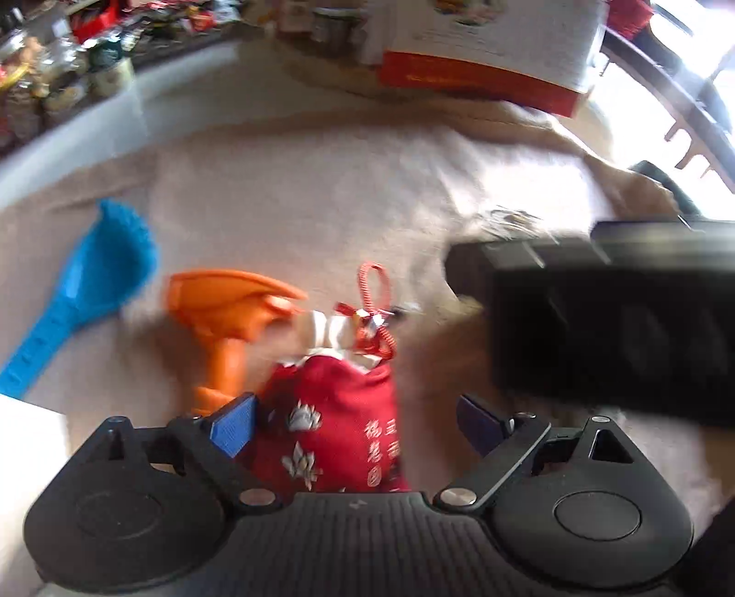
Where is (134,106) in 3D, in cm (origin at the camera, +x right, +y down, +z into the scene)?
(-26.3, -24.7, 27.6)

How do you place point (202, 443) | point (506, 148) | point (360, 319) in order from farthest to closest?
point (506, 148)
point (360, 319)
point (202, 443)

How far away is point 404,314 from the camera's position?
0.206m

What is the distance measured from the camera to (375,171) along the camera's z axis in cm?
25.2

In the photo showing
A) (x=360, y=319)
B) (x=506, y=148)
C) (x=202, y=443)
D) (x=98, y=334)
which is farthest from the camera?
(x=506, y=148)

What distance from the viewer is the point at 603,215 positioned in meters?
0.277

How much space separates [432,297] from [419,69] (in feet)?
0.696

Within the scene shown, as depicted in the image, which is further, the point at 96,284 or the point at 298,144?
the point at 298,144

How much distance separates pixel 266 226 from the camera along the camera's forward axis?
0.721 feet

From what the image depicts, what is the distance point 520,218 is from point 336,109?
7.80 inches

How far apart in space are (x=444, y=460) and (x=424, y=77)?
31.0cm

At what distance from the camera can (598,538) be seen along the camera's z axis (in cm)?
4.1

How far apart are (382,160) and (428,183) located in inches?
1.65

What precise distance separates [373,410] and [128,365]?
0.150 metres

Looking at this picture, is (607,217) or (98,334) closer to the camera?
(98,334)

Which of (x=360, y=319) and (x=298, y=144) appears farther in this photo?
(x=298, y=144)

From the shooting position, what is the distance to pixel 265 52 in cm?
33.6

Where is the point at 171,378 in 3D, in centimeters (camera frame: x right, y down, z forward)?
(-10.7, 3.4, 17.2)

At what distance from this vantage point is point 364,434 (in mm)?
122

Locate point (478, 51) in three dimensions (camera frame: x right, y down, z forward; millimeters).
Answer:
(103, -231, 216)

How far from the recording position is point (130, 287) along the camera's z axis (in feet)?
0.588

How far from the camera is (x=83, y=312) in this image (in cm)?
17.2

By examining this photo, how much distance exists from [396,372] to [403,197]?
133 millimetres
